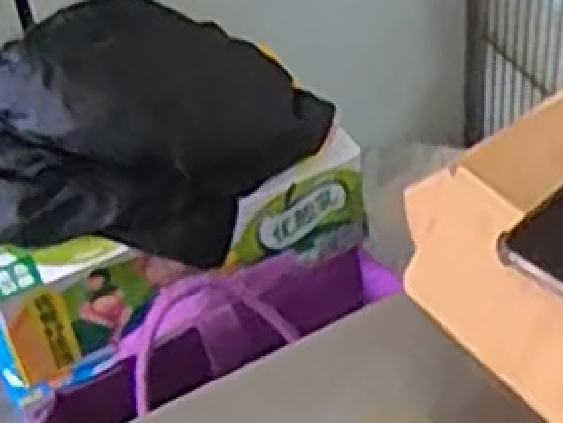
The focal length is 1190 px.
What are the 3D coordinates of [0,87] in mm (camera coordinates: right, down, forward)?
(-234, -103, 980)

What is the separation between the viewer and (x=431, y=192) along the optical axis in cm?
75.7

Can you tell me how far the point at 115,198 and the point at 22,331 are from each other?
5.54 inches

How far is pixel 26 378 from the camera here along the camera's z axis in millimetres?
1051

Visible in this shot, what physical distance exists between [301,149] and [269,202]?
58mm

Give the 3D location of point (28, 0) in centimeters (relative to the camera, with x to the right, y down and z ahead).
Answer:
(-25.9, -21.5, 120.1)

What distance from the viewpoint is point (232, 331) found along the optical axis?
1004mm

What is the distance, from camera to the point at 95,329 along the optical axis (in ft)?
3.43

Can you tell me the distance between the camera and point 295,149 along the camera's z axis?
1.03 meters

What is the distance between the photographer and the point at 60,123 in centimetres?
98.8

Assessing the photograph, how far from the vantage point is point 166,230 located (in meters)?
1.01

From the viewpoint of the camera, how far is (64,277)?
990mm

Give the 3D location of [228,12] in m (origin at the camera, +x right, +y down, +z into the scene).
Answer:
(-0.060, -0.223, 1.325)

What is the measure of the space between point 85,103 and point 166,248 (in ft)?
0.47

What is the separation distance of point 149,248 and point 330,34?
1.541 ft

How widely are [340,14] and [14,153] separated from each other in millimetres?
507

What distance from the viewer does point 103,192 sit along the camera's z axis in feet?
3.27

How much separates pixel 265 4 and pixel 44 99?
410mm
